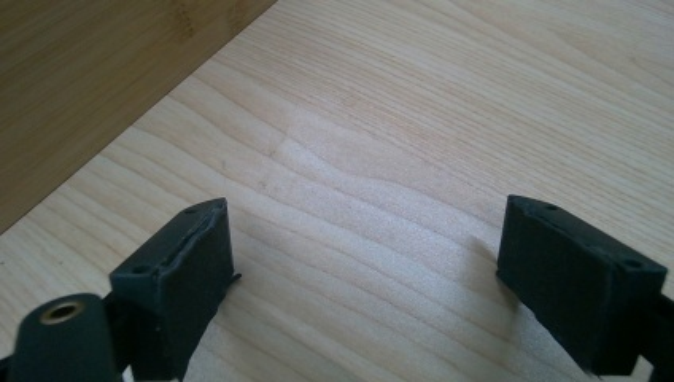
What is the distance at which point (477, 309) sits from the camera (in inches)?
3.79

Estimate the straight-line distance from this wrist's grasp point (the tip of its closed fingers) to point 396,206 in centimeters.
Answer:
1.1

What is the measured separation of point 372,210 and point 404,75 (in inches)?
2.49

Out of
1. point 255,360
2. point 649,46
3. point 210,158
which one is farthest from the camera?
point 649,46

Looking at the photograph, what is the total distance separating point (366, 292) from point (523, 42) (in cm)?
13.1

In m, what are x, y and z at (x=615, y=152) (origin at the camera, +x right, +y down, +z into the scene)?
(0.100, -0.014, 0.123)

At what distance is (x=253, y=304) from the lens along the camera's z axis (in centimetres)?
9.7

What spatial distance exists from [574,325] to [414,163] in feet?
0.221

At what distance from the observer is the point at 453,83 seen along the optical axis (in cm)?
13.8

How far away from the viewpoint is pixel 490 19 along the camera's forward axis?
0.159 m

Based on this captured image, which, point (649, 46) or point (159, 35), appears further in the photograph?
point (649, 46)

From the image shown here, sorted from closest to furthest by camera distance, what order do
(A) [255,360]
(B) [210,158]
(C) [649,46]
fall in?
(A) [255,360] < (B) [210,158] < (C) [649,46]

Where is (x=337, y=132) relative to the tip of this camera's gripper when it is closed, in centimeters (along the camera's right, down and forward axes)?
(-0.8, -2.8, 1.4)

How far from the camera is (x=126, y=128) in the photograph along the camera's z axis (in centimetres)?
12.7

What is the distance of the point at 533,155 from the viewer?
0.399ft

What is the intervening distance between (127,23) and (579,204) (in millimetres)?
158

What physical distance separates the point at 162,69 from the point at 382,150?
87mm

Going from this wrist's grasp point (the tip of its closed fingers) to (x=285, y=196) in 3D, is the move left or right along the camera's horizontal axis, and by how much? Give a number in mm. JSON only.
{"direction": "left", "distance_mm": 26}

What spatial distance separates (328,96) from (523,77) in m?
0.081

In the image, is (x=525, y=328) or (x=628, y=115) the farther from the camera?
(x=628, y=115)

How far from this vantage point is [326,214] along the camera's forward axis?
0.110m

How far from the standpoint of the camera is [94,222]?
10.8 cm

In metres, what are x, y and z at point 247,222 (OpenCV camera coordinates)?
(-0.028, 0.010, 0.109)

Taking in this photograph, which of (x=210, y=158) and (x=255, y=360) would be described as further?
(x=210, y=158)

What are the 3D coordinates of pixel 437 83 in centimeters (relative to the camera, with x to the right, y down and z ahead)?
(4.1, -4.3, 13.8)

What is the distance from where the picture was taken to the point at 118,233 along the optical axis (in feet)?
0.350

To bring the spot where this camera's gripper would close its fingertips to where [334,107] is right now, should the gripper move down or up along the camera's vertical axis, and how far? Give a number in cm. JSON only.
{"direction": "up", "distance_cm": 3.8}
